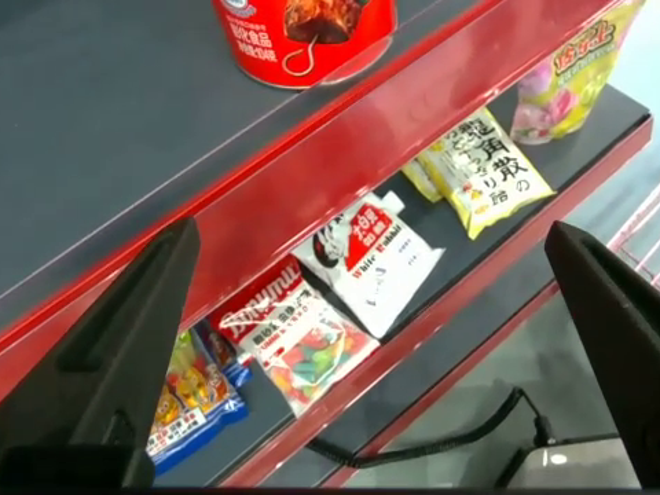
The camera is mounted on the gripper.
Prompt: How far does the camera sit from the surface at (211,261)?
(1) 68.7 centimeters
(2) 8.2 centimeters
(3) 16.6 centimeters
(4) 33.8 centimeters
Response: (3) 16.6 centimeters

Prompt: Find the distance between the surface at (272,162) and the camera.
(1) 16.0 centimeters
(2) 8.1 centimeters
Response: (1) 16.0 centimeters

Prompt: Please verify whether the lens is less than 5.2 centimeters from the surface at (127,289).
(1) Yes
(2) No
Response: (2) No

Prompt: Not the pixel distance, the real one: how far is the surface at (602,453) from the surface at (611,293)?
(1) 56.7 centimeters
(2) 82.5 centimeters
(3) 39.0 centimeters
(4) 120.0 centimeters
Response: (2) 82.5 centimeters

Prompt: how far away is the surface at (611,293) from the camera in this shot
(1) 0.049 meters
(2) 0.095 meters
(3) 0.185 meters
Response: (2) 0.095 meters

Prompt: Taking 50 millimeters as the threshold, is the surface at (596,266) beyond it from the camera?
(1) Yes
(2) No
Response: (1) Yes

